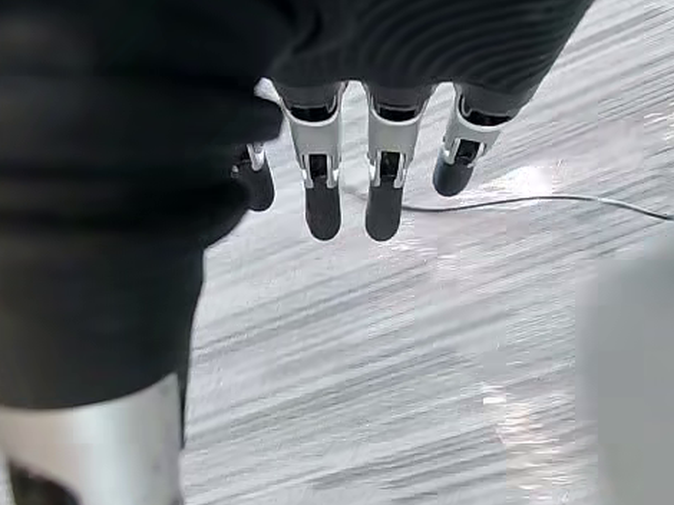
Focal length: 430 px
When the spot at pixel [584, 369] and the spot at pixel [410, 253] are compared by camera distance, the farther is the spot at pixel [410, 253].
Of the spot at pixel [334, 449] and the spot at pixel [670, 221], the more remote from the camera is the spot at pixel [334, 449].
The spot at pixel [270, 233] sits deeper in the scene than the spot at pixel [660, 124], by 15.1 centimeters.
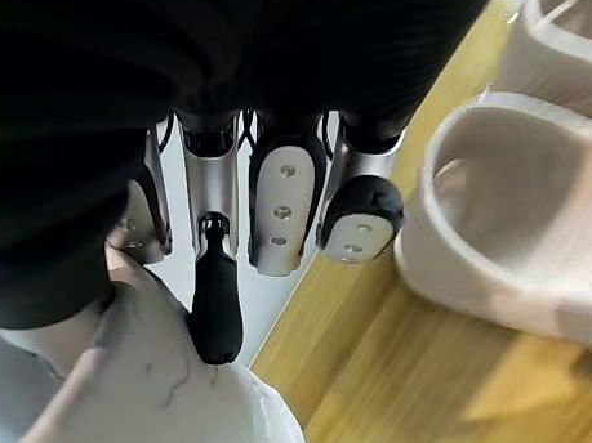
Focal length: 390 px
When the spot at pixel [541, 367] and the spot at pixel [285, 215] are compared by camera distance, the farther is the spot at pixel [541, 367].
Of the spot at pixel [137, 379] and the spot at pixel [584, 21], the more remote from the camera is the spot at pixel [584, 21].
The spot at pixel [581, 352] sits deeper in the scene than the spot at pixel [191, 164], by 6.9 centimeters.
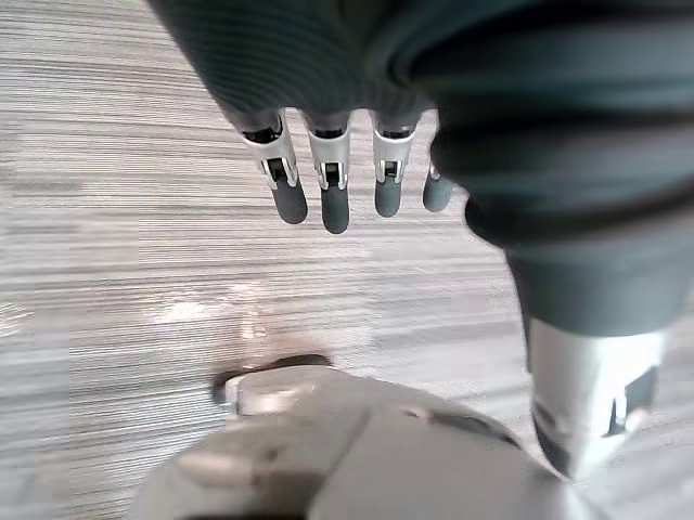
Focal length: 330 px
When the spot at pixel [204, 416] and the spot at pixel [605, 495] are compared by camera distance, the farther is the spot at pixel [605, 495].
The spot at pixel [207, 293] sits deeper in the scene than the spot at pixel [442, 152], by 44.6 centimeters.
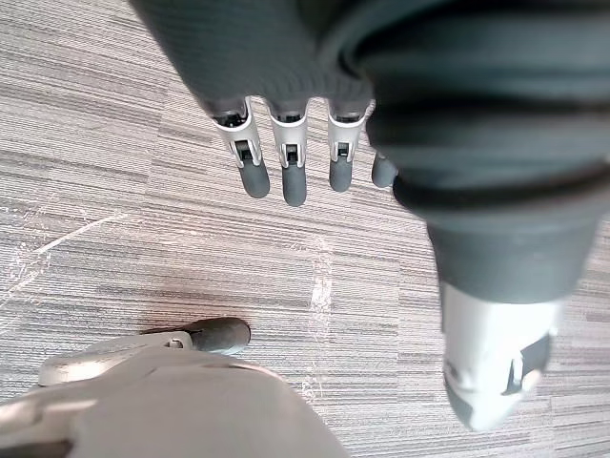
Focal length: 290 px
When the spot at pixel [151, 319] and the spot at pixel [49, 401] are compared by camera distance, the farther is the spot at pixel [151, 319].
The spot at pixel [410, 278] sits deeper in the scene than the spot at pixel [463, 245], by 59.7 centimeters.
